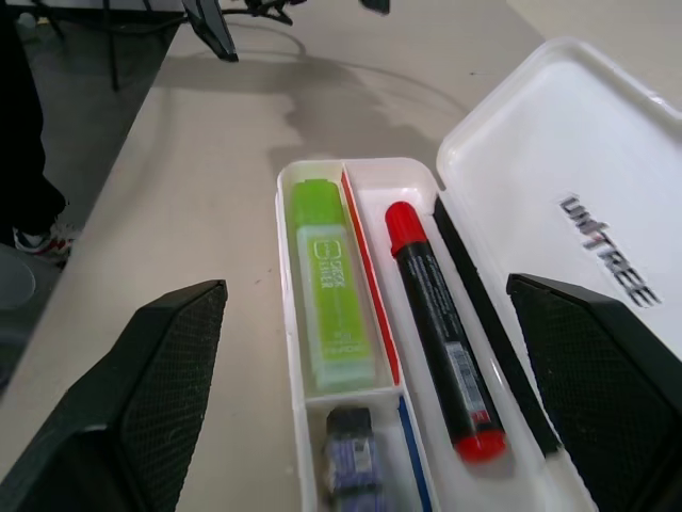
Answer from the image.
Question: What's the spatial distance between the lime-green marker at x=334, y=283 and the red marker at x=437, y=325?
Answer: 1.9 inches

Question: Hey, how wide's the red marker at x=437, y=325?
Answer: 0.7 inches

